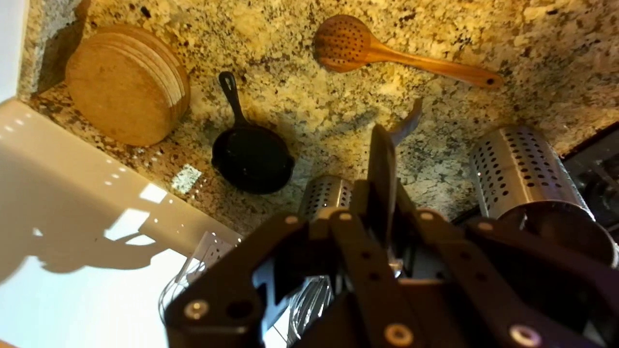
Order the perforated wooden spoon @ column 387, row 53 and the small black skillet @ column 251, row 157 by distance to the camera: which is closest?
perforated wooden spoon
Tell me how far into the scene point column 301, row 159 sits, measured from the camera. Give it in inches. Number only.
27.0
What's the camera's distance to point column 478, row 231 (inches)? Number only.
4.7
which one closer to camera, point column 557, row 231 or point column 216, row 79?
point column 557, row 231
